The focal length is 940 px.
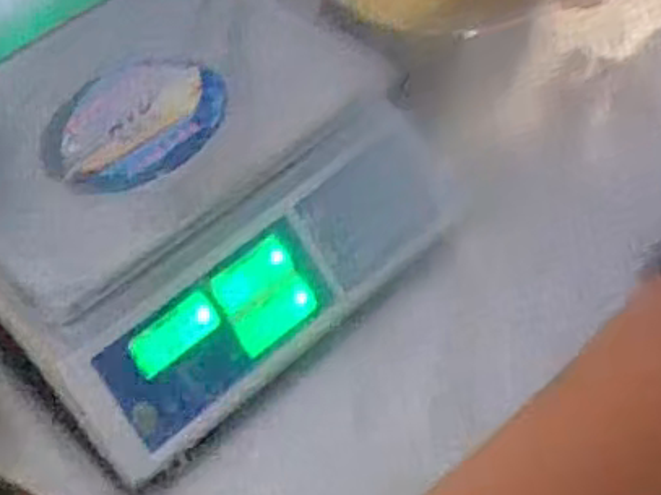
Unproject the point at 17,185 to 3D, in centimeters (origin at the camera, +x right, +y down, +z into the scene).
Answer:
(-22.0, -4.3, 63.5)

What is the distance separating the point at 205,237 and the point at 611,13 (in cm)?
50.1

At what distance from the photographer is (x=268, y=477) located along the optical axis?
689mm

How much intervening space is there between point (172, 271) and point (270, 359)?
0.096 metres

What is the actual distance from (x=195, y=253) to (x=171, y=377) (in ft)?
0.284

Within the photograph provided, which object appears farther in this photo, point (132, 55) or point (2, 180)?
point (132, 55)

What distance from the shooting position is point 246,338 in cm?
66.8

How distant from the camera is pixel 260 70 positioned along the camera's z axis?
2.388ft

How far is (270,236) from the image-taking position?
685mm

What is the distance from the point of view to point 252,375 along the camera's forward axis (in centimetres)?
66.7

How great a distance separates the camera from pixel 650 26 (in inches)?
37.33

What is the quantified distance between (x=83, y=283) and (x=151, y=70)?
0.709ft

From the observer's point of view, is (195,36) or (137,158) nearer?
(137,158)

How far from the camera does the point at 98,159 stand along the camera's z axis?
0.679 meters

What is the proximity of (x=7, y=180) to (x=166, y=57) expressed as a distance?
0.615 feet

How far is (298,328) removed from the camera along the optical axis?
690 mm

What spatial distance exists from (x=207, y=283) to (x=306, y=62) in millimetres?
199

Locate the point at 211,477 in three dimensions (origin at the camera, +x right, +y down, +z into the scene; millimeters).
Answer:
(-86, 165, 675)

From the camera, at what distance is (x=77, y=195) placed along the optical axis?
25.33 inches

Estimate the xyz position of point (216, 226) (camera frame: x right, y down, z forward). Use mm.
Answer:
(-80, -15, 656)
